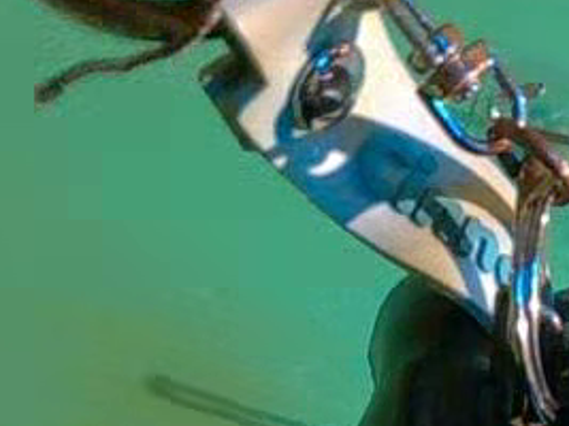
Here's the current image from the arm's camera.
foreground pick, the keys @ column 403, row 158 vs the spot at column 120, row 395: the keys @ column 403, row 158
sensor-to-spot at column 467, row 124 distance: 82 millimeters
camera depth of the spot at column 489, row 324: 77 millimeters
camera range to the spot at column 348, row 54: 77 millimeters
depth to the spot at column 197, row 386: 173 millimeters
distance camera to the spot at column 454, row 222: 79 millimeters
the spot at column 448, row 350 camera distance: 74 millimeters
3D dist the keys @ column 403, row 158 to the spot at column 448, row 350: 18 millimeters
